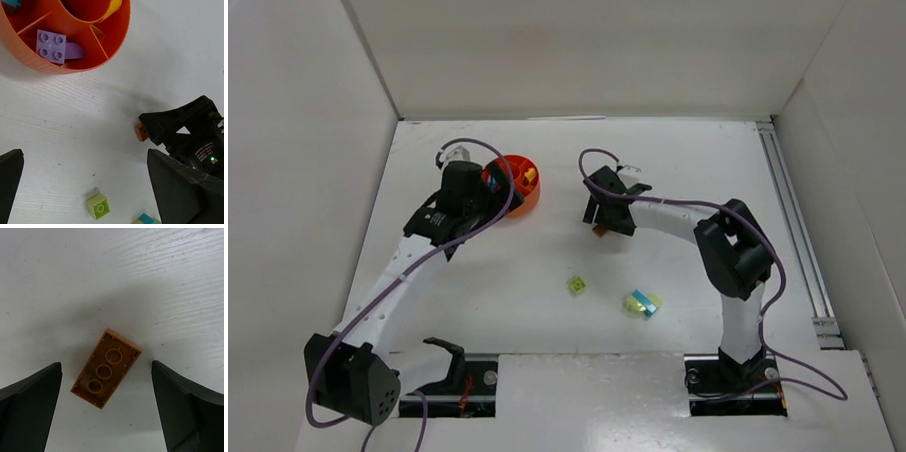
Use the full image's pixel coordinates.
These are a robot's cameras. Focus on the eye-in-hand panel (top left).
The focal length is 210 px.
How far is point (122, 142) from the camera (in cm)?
39.3
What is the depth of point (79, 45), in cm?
26.2
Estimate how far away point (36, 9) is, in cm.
21.9
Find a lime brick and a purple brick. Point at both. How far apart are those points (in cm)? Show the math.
Lime brick: pixel (99, 205), depth ≈ 36.2 cm
Purple brick: pixel (51, 45), depth ≈ 22.5 cm
Difference across the image ≈ 22.8 cm
Depth difference = 36.2 - 22.5 = 13.7 cm
Total distance = sqrt(difference across the image^2 + depth difference^2) = sqrt(22.8^2 + 13.7^2) = 26.6 cm
